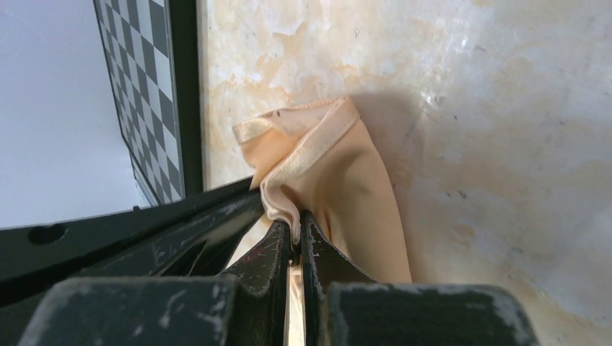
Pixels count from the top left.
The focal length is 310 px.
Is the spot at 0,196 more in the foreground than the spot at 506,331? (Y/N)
N
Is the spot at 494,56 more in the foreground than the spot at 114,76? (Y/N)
Y
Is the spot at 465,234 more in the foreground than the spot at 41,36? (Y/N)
Y
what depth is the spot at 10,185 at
About 54.5 cm
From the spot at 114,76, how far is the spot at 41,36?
About 14.8 cm
